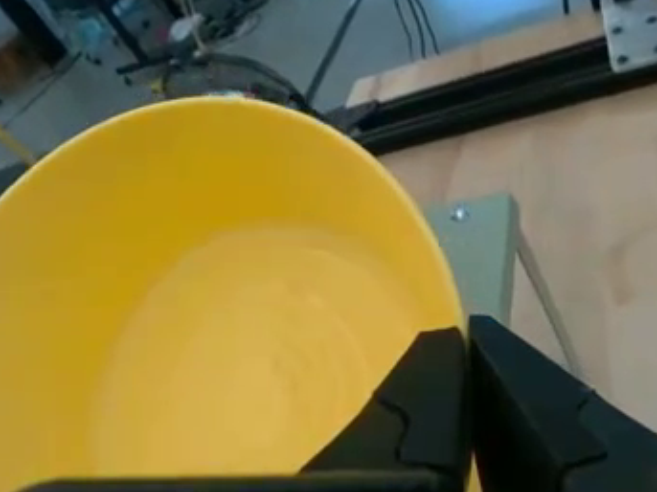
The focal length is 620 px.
### How far is point [315, 39] from point [541, 131]?
(1) 137.6 centimetres (2) 292.1 centimetres
2

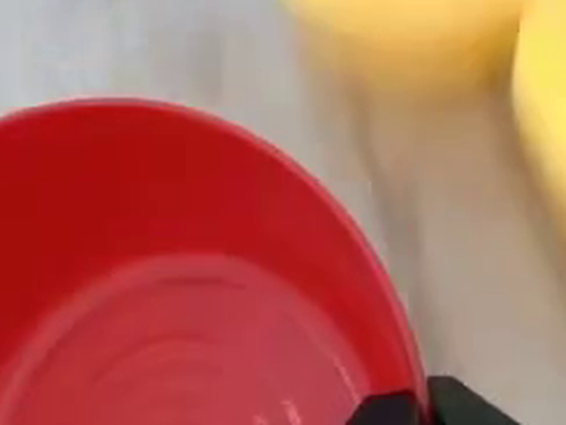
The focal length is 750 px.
### How far is point [52, 38] from point [495, 275]?
(1) 9.7 centimetres (2) 21.0 centimetres
2

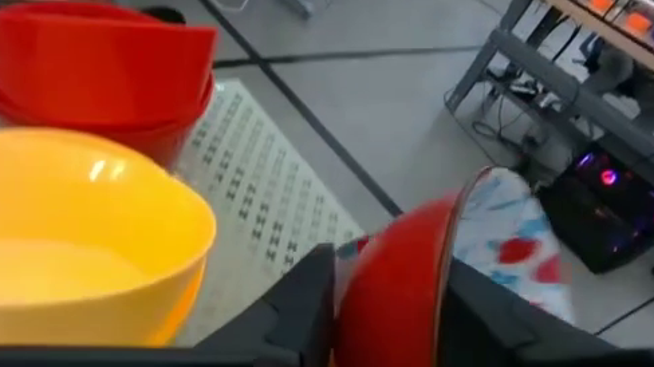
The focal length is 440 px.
### How far is point [606, 300] from point [582, 11]?
(1) 127.7 centimetres (2) 184.6 centimetres
1

